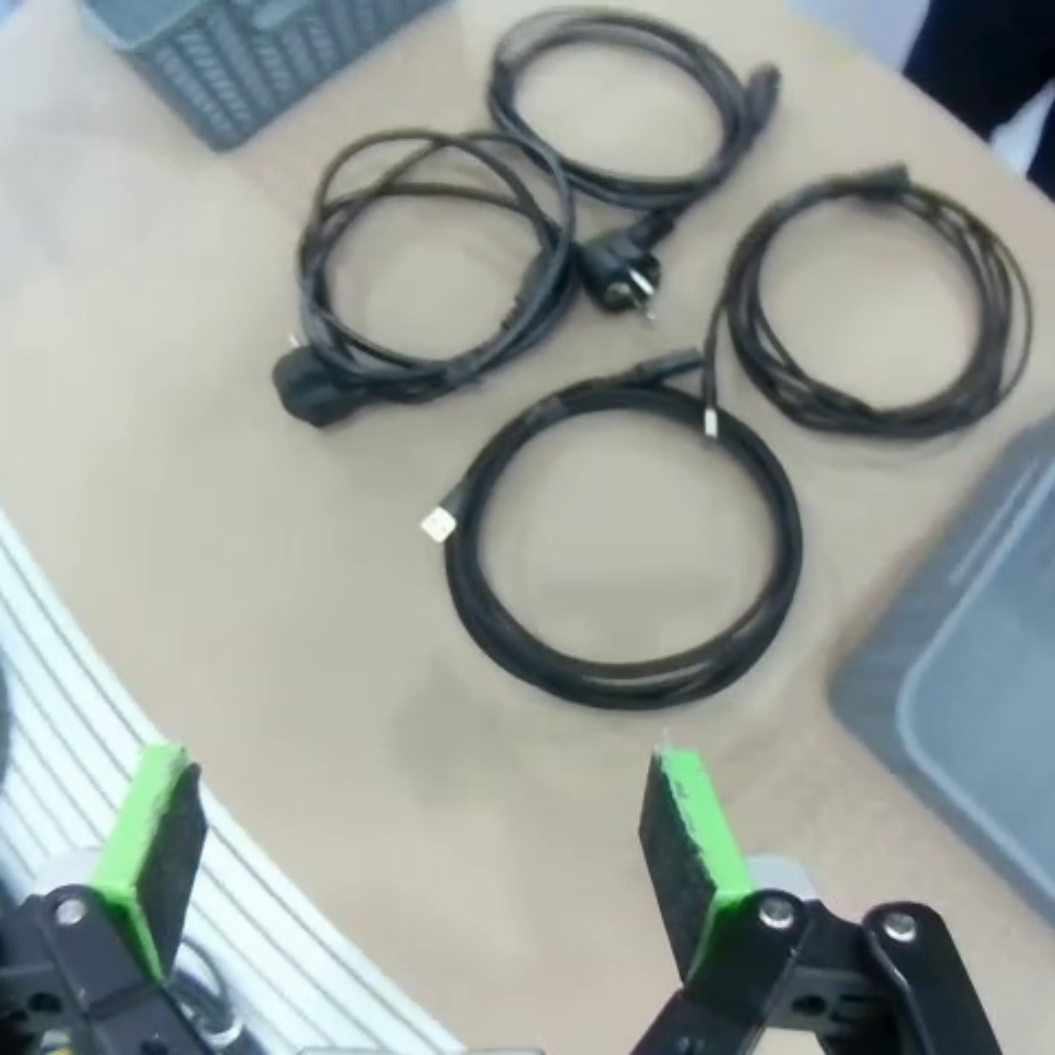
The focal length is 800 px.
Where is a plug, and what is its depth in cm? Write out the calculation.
Pixel: (311, 396)
Edge pixels: (292, 416), (331, 371)
Size in the image = sqrt((331 - 292)**2 + (416 - 371)**2) = 60 px
Physical size ~ 3.0 cm
Distance = focal length * physical size / size in the image = 800 * 3.0 / 60 = 40.0 cm
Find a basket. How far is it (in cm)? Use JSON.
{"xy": [1049, 680], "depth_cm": 36.1}
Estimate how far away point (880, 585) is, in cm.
37.9
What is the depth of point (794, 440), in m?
0.392
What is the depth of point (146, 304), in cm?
43.1
